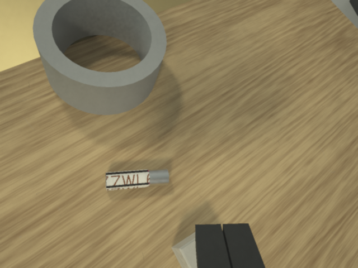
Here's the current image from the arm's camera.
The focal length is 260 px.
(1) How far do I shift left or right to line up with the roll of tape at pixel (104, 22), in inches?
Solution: It's 3.6 in to the left.
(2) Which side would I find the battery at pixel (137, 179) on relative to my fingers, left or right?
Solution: I'm going with left.
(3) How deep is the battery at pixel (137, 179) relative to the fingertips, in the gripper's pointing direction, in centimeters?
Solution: 8.1 cm.
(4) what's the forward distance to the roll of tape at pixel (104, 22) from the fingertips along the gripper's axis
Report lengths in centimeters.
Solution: 16.6 cm.
